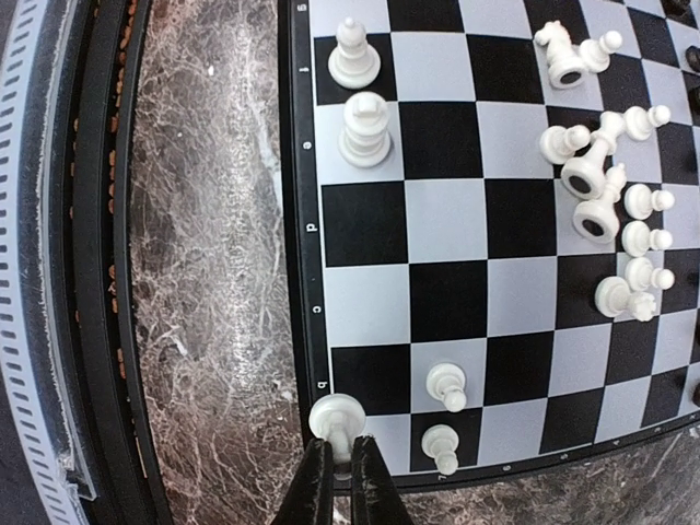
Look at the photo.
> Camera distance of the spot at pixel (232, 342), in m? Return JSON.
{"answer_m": 0.165}
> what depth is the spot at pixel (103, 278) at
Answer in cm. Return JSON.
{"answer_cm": 16.7}
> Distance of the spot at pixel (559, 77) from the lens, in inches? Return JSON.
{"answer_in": 4.7}
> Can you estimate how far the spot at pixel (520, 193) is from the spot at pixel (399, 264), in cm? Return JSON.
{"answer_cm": 5.6}
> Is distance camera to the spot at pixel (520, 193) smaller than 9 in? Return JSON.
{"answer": true}
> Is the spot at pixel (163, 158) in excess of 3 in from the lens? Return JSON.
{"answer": true}
